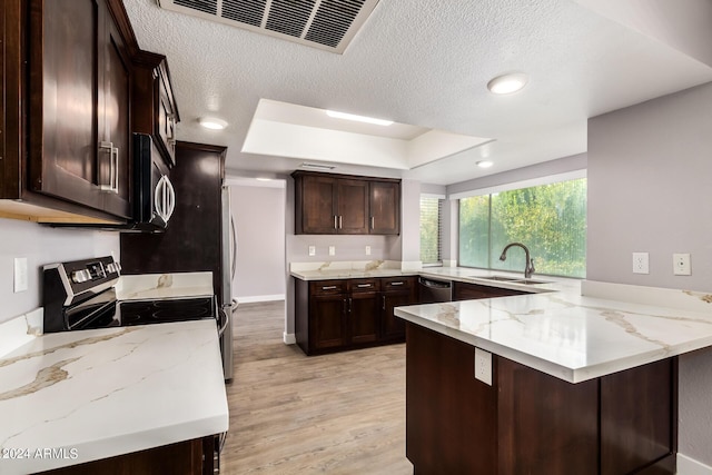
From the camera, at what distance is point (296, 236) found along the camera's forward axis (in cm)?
418

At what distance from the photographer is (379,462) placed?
192 cm

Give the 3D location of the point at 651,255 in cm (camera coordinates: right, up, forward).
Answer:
(176, -11, 195)

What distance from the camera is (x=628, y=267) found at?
2.08 metres

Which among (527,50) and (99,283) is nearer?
(527,50)

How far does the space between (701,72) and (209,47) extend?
2.40m

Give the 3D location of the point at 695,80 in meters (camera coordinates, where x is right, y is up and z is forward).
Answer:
(1.79, 0.83, 1.73)

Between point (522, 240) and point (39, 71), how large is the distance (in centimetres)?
439

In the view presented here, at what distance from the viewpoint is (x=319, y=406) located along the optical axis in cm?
254

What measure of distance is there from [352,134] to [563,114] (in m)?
2.06

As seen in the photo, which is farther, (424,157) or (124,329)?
(424,157)

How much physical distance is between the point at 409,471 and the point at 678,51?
247cm

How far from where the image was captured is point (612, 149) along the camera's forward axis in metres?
2.17

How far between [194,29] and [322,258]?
3.21 metres

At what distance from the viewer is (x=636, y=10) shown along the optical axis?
1.35 meters

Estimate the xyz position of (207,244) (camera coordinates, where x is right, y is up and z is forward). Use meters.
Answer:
(-1.31, -0.06, 2.90)

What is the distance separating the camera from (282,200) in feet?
23.1

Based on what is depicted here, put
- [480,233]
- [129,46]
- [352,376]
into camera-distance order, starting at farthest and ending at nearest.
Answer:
[480,233] > [352,376] > [129,46]

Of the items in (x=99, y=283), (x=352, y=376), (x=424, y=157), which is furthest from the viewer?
(x=424, y=157)

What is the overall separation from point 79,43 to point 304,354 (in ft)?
11.1

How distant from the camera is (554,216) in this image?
3.72 meters

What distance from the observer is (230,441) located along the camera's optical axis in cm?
211

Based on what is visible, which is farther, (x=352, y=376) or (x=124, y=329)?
(x=352, y=376)
